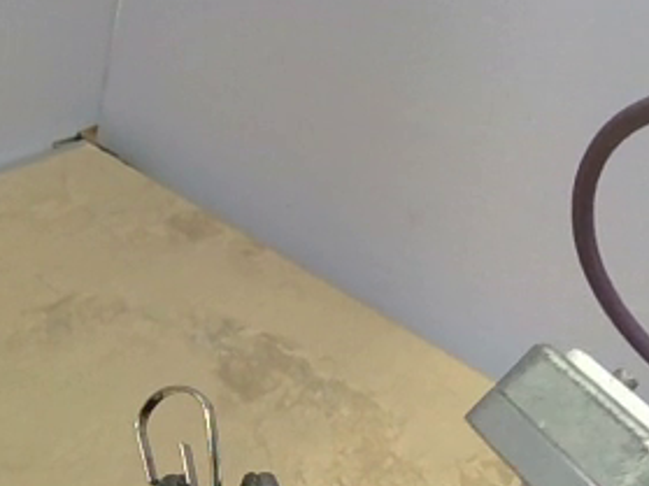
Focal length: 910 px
The camera is separated from point x=205, y=110 by 33 inches.
The camera is separated from point x=205, y=387 by 24 inches.
Checking point x=50, y=310 against point x=266, y=124, the one with less depth is point x=50, y=310.
In the real scene, point x=464, y=105 and point x=205, y=110 are separated by 10 inches, point to point.
